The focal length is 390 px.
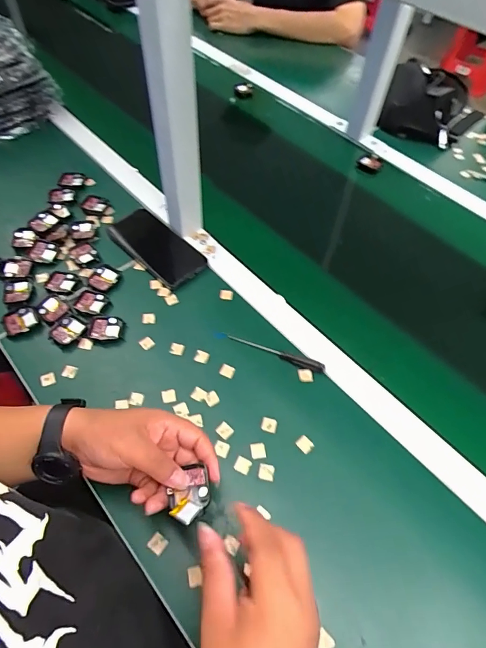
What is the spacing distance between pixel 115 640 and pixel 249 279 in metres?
0.443

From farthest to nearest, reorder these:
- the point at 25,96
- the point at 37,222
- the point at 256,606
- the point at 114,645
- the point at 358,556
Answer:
the point at 25,96
the point at 37,222
the point at 358,556
the point at 114,645
the point at 256,606

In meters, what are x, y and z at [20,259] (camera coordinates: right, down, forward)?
(-0.335, -0.097, 0.591)

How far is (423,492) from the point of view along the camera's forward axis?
0.435 metres

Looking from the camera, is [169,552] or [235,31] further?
[235,31]

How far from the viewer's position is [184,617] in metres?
0.370

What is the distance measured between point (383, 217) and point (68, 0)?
1.358 metres

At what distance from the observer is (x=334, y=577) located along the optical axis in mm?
442

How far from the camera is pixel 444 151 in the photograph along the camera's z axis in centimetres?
82.0

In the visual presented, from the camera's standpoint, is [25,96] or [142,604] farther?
[25,96]

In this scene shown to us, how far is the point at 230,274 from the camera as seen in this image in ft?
1.973

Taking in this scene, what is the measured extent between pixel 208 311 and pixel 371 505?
31.9cm

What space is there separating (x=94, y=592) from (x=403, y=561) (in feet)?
1.065

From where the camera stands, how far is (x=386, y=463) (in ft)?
1.465

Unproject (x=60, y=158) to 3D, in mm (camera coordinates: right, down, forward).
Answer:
(-350, -317, 753)

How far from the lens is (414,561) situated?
43.4cm

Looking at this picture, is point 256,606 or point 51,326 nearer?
point 256,606

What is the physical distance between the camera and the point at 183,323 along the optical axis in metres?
0.549

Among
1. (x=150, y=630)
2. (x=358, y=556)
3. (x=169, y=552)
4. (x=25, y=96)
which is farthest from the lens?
(x=25, y=96)

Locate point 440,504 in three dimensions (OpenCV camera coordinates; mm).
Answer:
(217, 198, 431)

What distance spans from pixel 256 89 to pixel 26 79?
1.581 feet

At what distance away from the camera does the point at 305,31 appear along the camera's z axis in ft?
3.489

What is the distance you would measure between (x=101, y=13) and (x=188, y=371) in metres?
1.279
